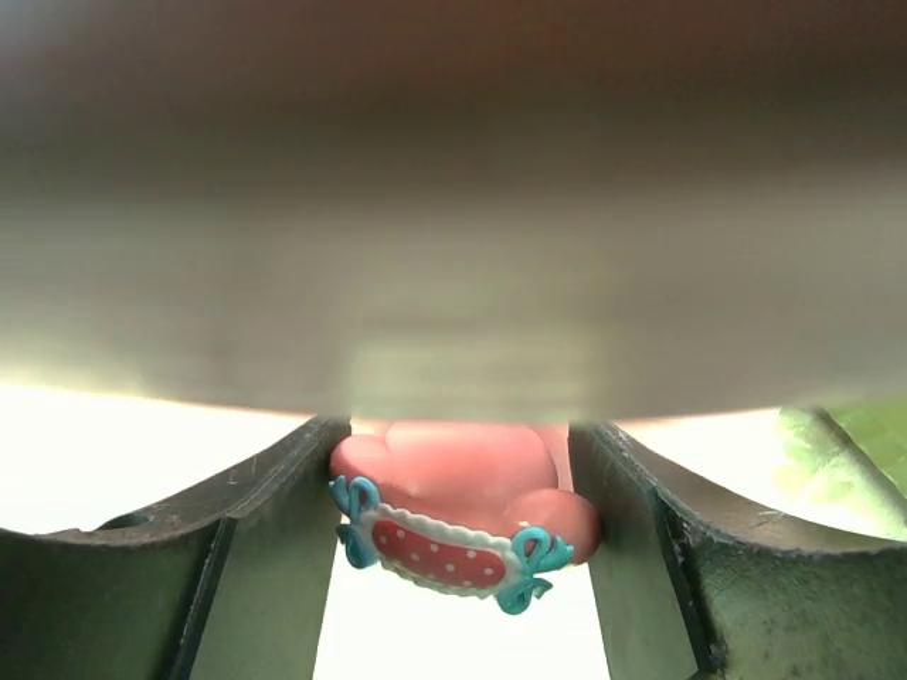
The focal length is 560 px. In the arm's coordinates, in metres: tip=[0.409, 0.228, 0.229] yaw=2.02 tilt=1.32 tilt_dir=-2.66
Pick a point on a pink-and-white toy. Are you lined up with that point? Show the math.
Pink-and-white toy: pixel (455, 519)
Where the gripper would land if lowered vertically: (503, 526)
Gap right in the image ≈ 0.004 m
Gap up in the image ≈ -0.032 m
Image right, in the arm's axes = (cos(yaw), sin(yaw)) = (cos(2.02), sin(2.02)) = (-0.434, 0.901)
Image up, in the arm's axes = (-sin(yaw), cos(yaw)) = (-0.901, -0.434)
Move = gap right × image right + gap up × image up = 0.004 × (-0.434, 0.901) + (-0.032) × (-0.901, -0.434) = (0.027, 0.017) m
New position = tip + move = (0.409, 0.228) + (0.027, 0.017) = (0.436, 0.245) m
Distance to move = √(0.027² + 0.017²) = 0.032 m
Lined up (within 0.02 m)? 0.032 ≥ 0.02, so no
